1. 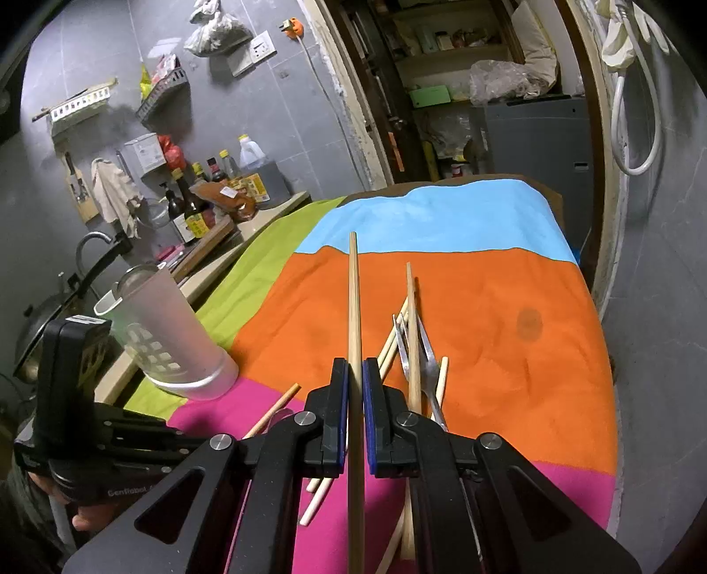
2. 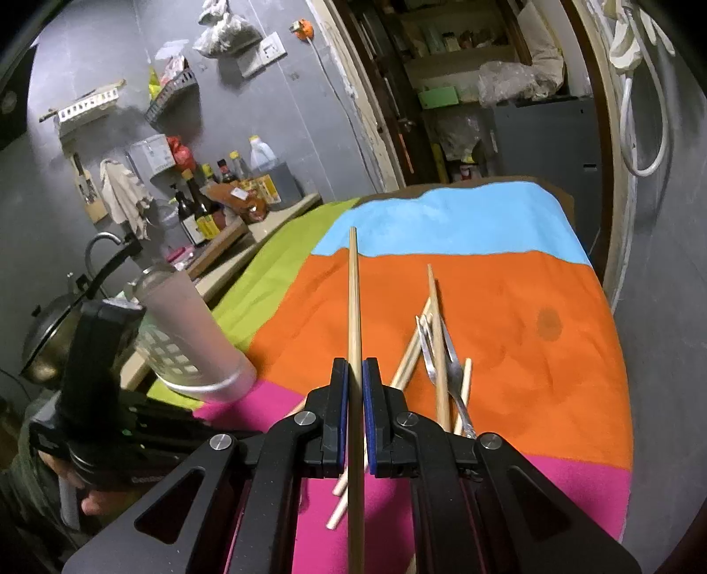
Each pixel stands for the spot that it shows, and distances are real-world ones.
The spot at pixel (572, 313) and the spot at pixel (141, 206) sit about 1092 mm from each other.
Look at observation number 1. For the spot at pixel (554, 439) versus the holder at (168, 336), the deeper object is the holder at (168, 336).
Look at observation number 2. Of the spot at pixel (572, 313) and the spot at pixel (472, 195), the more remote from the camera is the spot at pixel (472, 195).
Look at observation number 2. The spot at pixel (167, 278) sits 178 mm from the camera.
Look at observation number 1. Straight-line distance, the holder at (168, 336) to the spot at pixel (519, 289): 304 mm.
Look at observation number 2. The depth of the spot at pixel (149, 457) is 102 mm.
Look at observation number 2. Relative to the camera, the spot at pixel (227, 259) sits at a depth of 581 mm.
